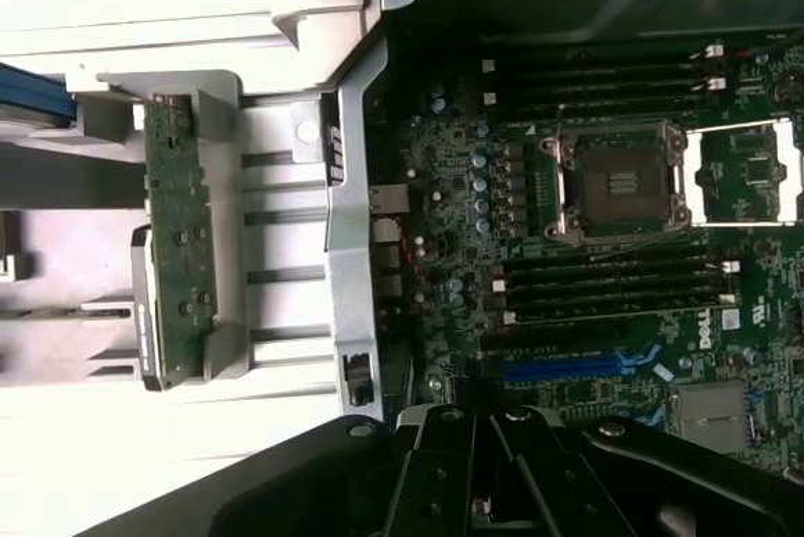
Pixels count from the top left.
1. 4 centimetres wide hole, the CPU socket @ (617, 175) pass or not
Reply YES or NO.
NO
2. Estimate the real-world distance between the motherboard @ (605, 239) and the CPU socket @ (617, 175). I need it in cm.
4.2 centimetres
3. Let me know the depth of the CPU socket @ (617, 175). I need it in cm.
35.3 centimetres
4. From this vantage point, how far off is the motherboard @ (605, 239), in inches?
13.9 inches
